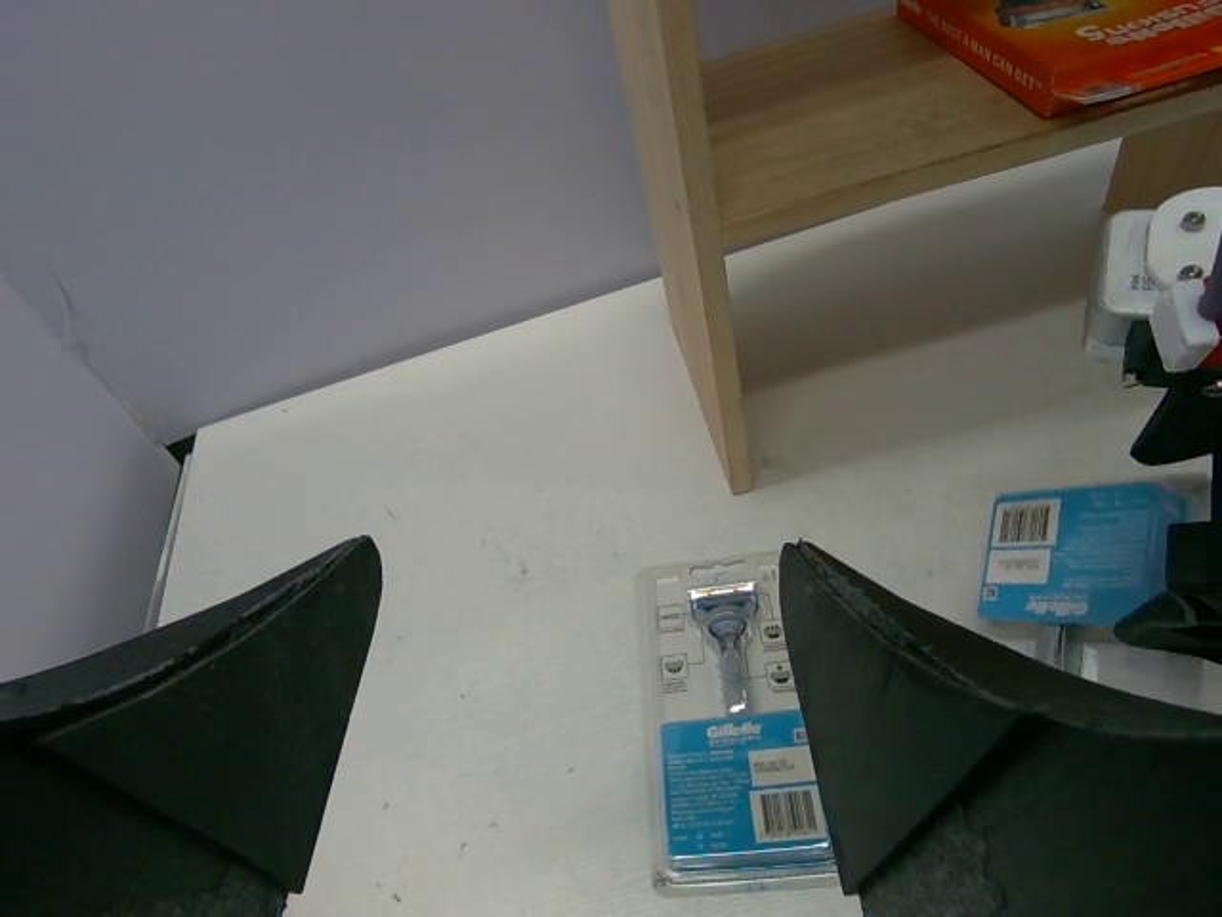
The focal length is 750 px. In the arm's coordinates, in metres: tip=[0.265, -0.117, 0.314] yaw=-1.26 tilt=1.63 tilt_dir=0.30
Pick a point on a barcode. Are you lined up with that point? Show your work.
Barcode: pixel (787, 816)
Spot straight below the gripper: (724, 911)
Error right in the image: about 0.037 m
Error up in the image: about 0.036 m
Image right, in the arm's axes = (cos(yaw), sin(yaw)) = (cos(-1.26), sin(-1.26)) = (0.306, -0.952)
Image up, in the arm's axes = (-sin(yaw), cos(yaw)) = (0.952, 0.306)
Move = error right * image right + error up * image up = 0.037 * (0.306, -0.952) + 0.036 * (0.952, 0.306) = (0.046, -0.024) m
Target = tip + move = (0.265, -0.117) + (0.046, -0.024) = (0.311, -0.141) m
Distance to move = sqrt(0.046^2 + (-0.024)^2) = 0.052 m
Lined up (within 0.02 m)? 0.052 >= 0.02, so no
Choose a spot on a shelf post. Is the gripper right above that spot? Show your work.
Shelf post: pixel (655, 29)
Spot straight below the gripper: (724, 911)
Error right in the image: about 0.024 m (as if seen from straight overhead; perspective puts the point's pixel left of the landing spot)
Error up in the image: about 0.261 m
Image right, in the arm's axes = (cos(yaw), sin(yaw)) = (cos(-1.26), sin(-1.26)) = (0.306, -0.952)
Image up, in the arm's axes = (-sin(yaw), cos(yaw)) = (0.952, 0.306)
Move = error right * image right + error up * image up = 0.024 * (0.306, -0.952) + 0.261 * (0.952, 0.306) = (0.256, 0.057) m
Target = tip + move = (0.265, -0.117) + (0.256, 0.057) = (0.521, -0.060) m
Distance to move = sqrt(0.256^2 + 0.057^2) = 0.262 m
Lined up (within 0.02 m)? 0.262 >= 0.02, so no
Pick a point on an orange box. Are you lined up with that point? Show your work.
Orange box: pixel (1066, 56)
Spot straight below the gripper: (724, 911)
Error right in the image: about 0.216 m
Error up in the image: about 0.304 m
Image right, in the arm's axes = (cos(yaw), sin(yaw)) = (cos(-1.26), sin(-1.26)) = (0.306, -0.952)
Image up, in the arm's axes = (-sin(yaw), cos(yaw)) = (0.952, 0.306)
Move = error right * image right + error up * image up = 0.216 * (0.306, -0.952) + 0.304 * (0.952, 0.306) = (0.356, -0.113) m
Target = tip + move = (0.265, -0.117) + (0.356, -0.113) = (0.621, -0.230) m
Distance to move = sqrt(0.356^2 + (-0.113)^2) = 0.374 m
Lined up (within 0.02 m)? 0.374 >= 0.02, so no
